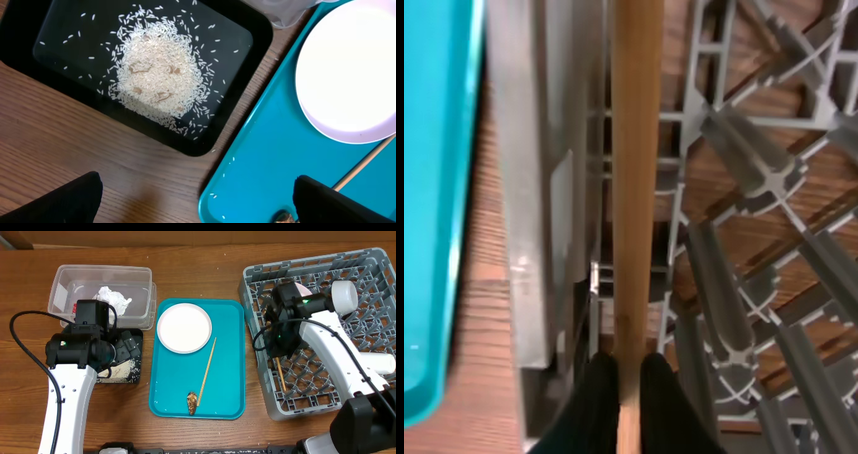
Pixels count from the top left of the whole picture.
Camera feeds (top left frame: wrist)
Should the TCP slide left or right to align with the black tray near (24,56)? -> left
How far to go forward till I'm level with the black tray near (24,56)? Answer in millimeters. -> ~184 mm
